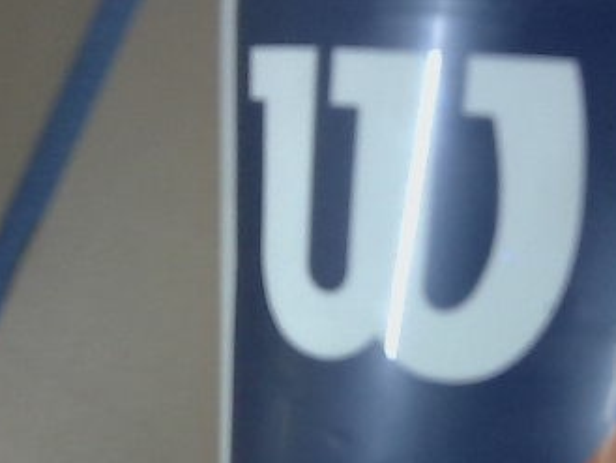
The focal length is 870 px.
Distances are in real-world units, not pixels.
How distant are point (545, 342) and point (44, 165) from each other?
0.175 m

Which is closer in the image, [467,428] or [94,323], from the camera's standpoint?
[467,428]

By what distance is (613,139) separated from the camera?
8.6 centimetres

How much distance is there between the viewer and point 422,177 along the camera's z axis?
0.294 feet

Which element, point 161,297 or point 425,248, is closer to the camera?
point 425,248

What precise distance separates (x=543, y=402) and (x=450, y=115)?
3.2 cm

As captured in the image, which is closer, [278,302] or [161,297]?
[278,302]

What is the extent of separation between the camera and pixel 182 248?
230 mm

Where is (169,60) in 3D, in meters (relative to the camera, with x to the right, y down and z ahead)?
(-0.035, -0.044, 0.229)

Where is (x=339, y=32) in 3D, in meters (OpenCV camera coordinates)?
(0.003, -0.021, 0.092)

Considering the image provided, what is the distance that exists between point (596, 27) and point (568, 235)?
2.1 centimetres

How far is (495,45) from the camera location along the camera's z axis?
0.086 meters

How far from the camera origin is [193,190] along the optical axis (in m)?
0.229

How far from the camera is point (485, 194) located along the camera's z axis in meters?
0.088

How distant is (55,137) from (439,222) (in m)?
0.166

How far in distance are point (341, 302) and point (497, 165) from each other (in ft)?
0.074

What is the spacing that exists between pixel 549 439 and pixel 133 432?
163 millimetres

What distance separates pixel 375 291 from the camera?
93mm

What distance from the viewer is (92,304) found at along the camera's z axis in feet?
0.768

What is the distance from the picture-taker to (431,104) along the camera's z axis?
0.088 metres

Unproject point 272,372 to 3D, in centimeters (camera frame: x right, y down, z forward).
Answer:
(-0.4, 1.7, 10.3)
